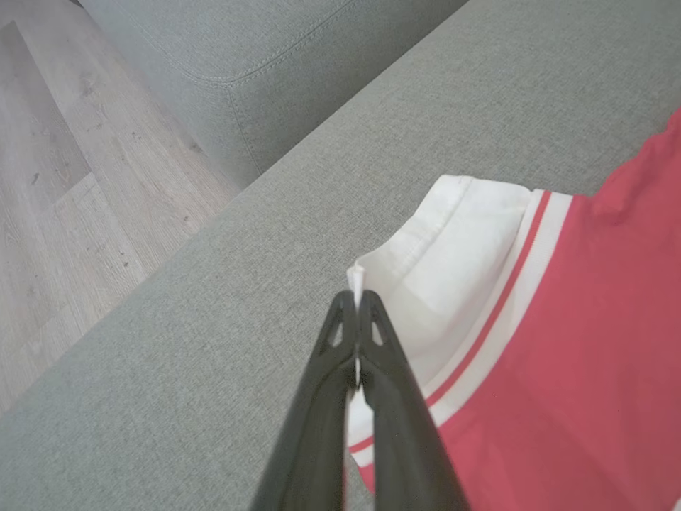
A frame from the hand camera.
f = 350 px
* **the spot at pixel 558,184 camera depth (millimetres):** 186
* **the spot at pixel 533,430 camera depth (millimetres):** 144
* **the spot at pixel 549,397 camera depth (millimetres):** 146
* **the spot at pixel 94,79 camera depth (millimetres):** 1101
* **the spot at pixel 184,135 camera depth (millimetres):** 880
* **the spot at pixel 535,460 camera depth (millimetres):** 140
